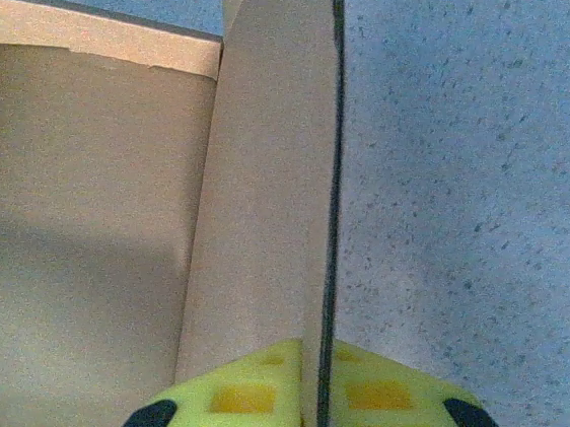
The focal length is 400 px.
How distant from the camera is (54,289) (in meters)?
0.28

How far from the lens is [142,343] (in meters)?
0.28

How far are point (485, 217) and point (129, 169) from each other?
9.18 inches

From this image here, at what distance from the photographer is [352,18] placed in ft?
0.90

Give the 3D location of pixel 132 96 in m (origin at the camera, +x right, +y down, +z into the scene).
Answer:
(-0.108, -0.083, 0.285)

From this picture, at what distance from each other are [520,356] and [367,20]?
22.6 centimetres

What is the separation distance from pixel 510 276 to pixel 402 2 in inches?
7.38

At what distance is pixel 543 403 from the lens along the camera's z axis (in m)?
0.18

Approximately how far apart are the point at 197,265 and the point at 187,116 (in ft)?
0.36

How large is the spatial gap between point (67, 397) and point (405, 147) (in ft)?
0.91

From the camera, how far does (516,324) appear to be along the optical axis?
194 mm

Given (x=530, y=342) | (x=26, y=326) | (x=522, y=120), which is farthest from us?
(x=26, y=326)

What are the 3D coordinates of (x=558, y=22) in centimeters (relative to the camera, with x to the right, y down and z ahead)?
(15.2, -10.6, 21.1)

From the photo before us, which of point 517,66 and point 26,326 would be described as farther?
point 26,326

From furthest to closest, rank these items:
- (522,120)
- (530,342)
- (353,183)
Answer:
(353,183), (522,120), (530,342)

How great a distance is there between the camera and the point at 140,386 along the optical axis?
279mm

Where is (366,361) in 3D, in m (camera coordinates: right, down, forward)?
(0.016, 0.028, 0.076)

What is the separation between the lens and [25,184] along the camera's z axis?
278 mm

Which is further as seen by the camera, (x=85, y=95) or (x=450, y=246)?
(x=85, y=95)

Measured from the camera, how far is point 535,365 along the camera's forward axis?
0.612 feet

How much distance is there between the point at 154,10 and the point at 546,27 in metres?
0.34

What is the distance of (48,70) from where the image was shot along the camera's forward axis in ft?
0.91
